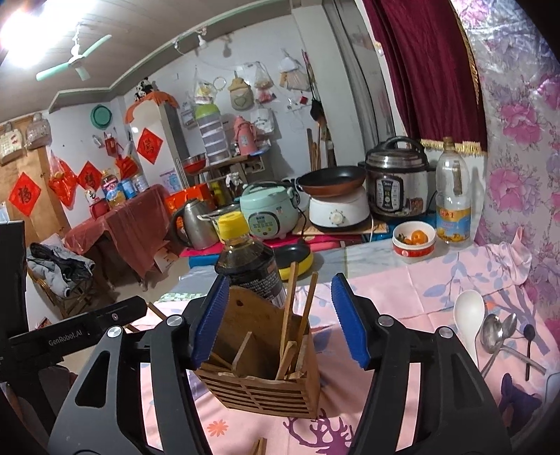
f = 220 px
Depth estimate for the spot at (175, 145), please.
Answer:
2.10 m
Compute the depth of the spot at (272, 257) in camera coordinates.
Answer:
0.25 m
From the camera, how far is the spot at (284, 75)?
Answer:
1.81 m
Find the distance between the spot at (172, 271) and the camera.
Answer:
1.80 m
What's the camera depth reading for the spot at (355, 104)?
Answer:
1.73 m
